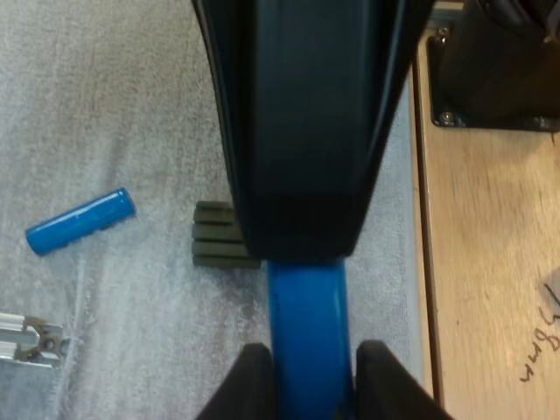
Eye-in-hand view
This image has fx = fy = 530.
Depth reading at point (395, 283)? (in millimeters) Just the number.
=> 338
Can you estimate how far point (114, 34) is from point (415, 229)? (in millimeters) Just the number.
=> 266
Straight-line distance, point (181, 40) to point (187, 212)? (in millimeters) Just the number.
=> 141
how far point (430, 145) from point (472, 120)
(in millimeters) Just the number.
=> 37
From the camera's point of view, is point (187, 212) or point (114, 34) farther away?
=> point (114, 34)
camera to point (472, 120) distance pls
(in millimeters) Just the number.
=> 383
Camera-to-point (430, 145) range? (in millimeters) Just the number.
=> 378
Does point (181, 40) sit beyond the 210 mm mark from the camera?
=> yes
